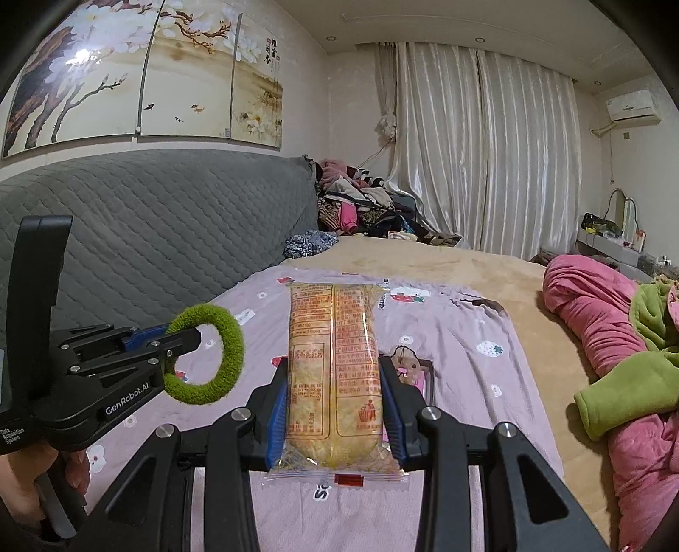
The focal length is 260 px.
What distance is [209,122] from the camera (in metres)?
0.993

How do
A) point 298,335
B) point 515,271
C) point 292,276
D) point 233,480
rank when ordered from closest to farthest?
point 233,480, point 298,335, point 292,276, point 515,271

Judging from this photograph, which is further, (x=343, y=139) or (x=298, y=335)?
(x=343, y=139)

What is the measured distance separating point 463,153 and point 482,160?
208 mm

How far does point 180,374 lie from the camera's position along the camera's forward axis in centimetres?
50.5

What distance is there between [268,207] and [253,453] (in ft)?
4.478

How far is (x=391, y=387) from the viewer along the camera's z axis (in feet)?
0.293

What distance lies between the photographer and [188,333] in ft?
0.573

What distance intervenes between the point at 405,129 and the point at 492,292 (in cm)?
207.0

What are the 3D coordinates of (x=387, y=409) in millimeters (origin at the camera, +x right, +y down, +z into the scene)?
(18, 39, 84)

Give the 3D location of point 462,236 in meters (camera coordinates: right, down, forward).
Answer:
(1.296, -0.619, 2.415)

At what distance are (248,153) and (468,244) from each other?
2043 millimetres

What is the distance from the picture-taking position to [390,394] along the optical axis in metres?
0.087

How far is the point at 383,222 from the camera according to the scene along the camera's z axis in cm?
194.4

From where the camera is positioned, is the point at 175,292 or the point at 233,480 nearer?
the point at 233,480

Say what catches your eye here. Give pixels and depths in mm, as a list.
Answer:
- yellow snack packet [333, 361]: 99 mm

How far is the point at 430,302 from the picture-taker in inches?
32.64

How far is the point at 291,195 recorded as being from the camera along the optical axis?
1496 millimetres
